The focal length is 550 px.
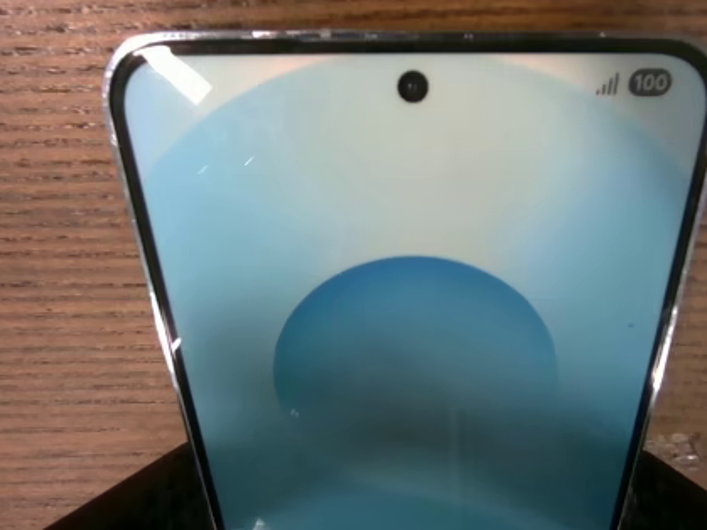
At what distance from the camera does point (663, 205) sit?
0.210ft

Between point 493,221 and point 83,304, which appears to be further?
point 83,304

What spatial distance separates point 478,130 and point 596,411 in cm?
4.6

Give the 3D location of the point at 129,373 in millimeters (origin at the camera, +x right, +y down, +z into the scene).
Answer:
(-36, 18, 94)

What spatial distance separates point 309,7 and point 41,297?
5.9 centimetres

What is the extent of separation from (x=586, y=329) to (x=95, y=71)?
0.072 meters

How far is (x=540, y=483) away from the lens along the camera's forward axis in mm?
84

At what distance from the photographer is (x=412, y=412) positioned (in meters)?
0.080

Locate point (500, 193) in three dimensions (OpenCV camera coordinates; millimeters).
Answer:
(18, -9, 65)

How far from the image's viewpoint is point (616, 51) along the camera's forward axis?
58 mm

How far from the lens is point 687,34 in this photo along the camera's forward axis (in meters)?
0.064

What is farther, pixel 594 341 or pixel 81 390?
pixel 81 390

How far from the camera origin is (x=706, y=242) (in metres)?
0.075

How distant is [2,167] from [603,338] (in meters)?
0.086

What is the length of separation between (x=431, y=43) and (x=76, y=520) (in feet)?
0.229

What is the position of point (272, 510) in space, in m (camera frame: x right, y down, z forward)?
(-0.013, 0.041, 0.092)

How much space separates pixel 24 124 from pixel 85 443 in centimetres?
5.5

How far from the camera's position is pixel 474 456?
0.272 ft

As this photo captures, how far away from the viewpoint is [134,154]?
69 millimetres

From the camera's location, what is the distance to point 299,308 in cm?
7.5
